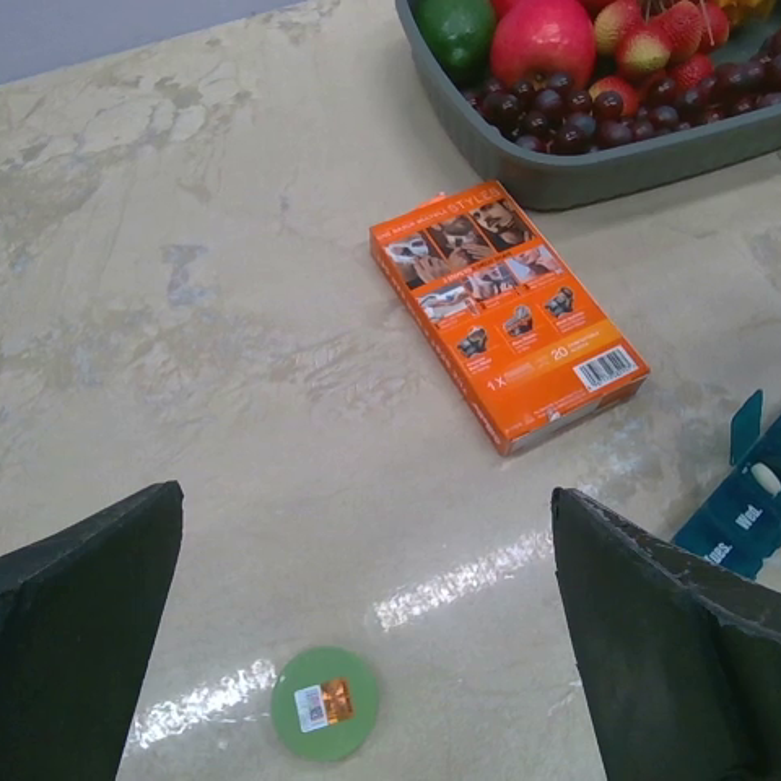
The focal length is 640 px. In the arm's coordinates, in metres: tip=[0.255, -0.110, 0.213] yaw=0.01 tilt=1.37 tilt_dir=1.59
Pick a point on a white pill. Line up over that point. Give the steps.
White pill: at (767, 479)
Where the gripper would land: (391, 641)
Offset right in the picture ≈ 0.203 m
Offset up in the picture ≈ 0.077 m
Picture right, in the arm's axes = (cos(yaw), sin(yaw)) = (cos(0.01), sin(0.01)) = (1.000, 0.010)
Picture up, in the arm's axes = (-sin(yaw), cos(yaw)) = (-0.010, 1.000)
Move = offset right * picture right + offset up * picture up = 0.203 * (1.000, 0.010) + 0.077 * (-0.010, 1.000) = (0.202, 0.079) m
Target = tip + move = (0.255, -0.110) + (0.202, 0.079) = (0.457, -0.031) m
Length of the move = sqrt(0.202^2 + 0.079^2) = 0.217 m
Lined up before moving (within 0.02 m)? 0.217 >= 0.02, so no
